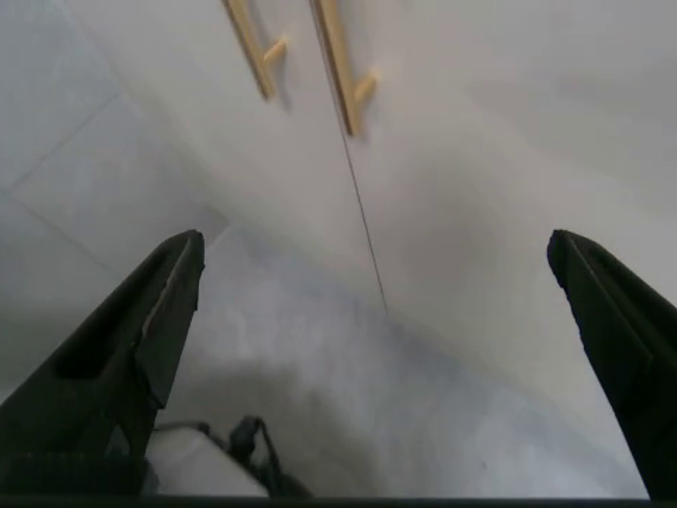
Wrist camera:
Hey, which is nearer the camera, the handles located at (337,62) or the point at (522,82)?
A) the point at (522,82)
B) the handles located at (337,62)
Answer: A)
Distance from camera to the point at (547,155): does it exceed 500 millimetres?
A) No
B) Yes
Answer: A)
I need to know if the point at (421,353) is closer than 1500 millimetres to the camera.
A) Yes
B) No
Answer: A)
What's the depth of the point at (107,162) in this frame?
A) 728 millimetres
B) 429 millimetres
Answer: A)
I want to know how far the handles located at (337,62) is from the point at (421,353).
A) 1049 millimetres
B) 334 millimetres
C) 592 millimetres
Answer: C)
